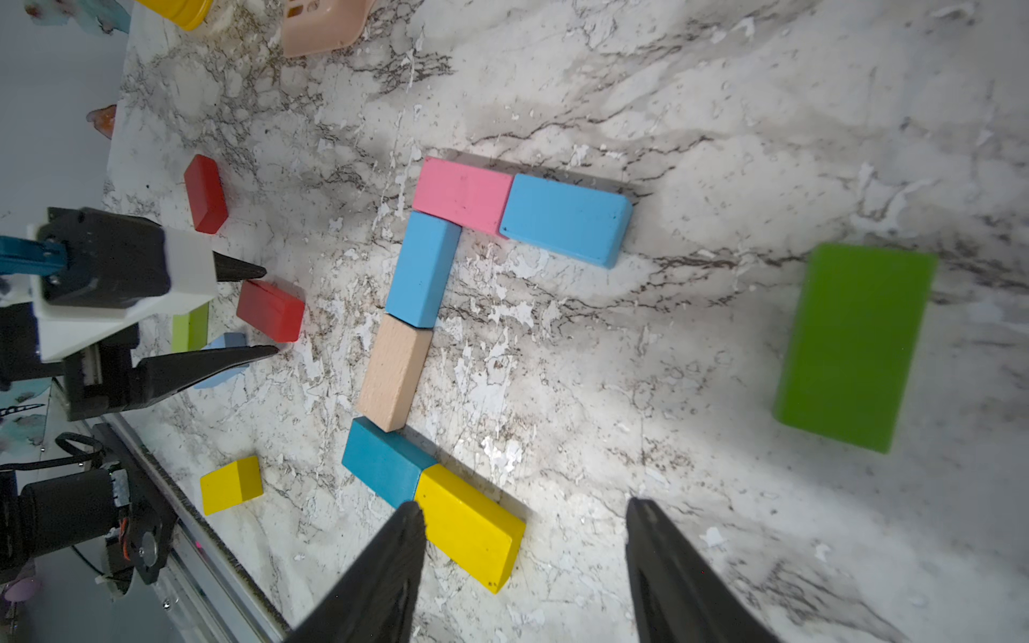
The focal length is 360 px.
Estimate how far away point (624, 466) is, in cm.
16.3
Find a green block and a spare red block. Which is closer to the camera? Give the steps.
Green block: at (855, 345), depth ~ 11.8 cm
Spare red block: at (270, 311), depth ~ 26.5 cm
Compare the depths: 11.8 < 26.5
Closer: green block
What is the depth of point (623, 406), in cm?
16.4
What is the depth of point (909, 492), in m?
0.121
